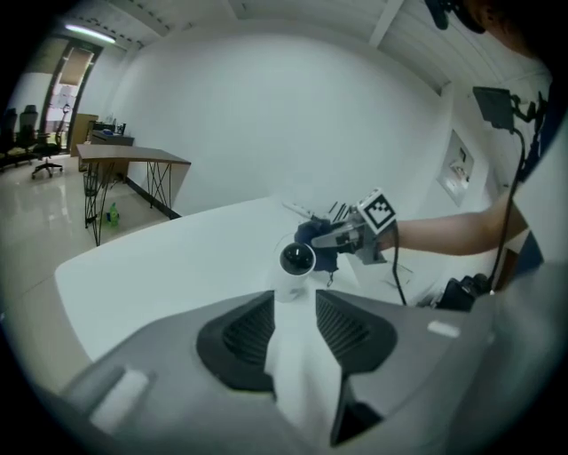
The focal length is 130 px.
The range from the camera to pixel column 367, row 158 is 35.4 inches.
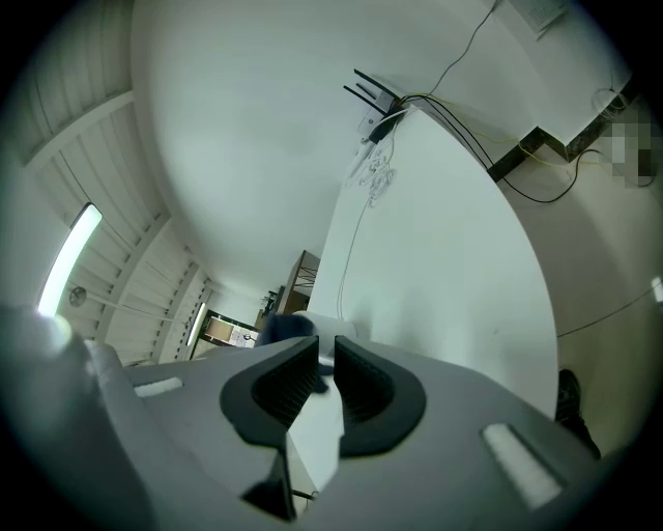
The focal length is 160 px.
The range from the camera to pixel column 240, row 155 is 33.8 inches.
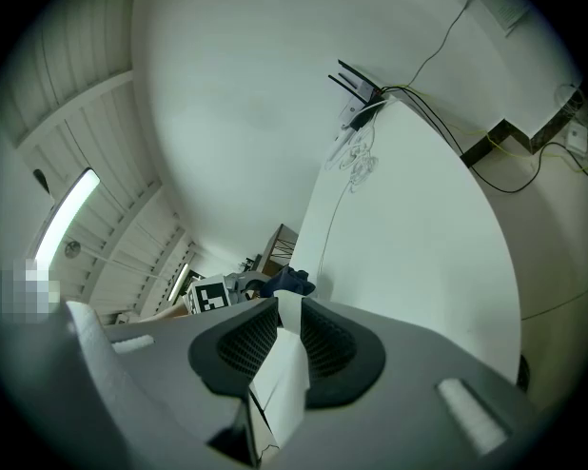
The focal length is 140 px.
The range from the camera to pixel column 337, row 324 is 2.7 inches.
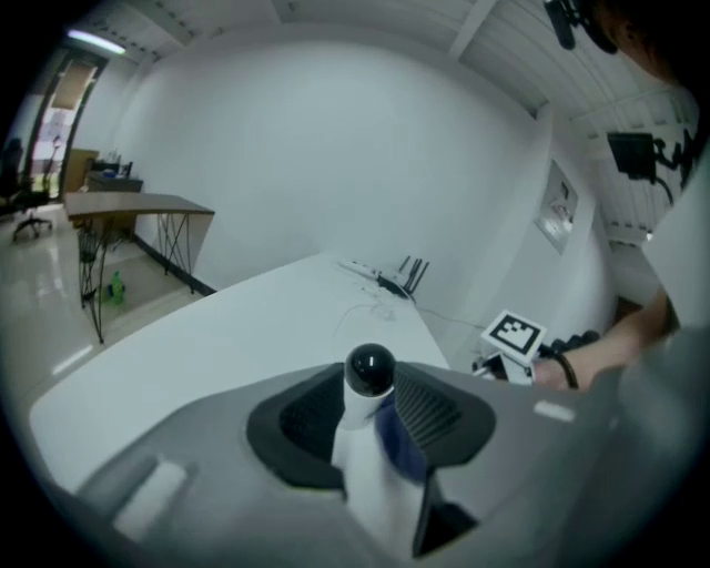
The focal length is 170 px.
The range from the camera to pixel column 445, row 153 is 32.2 inches.
